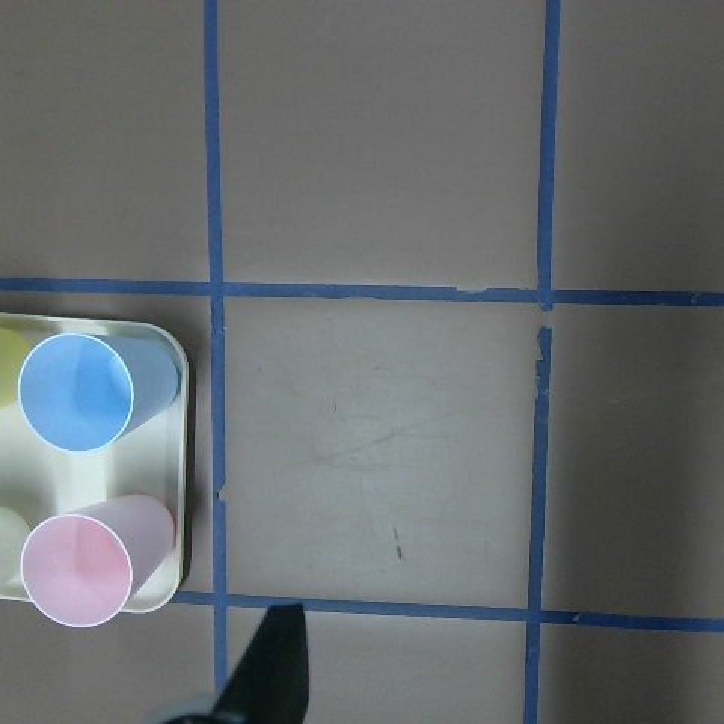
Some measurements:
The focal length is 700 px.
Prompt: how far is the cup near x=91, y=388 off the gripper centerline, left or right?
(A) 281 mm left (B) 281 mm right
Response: A

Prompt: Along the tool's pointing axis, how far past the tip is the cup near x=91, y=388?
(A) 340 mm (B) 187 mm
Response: A

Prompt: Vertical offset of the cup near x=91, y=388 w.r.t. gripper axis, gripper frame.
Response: 2 mm up

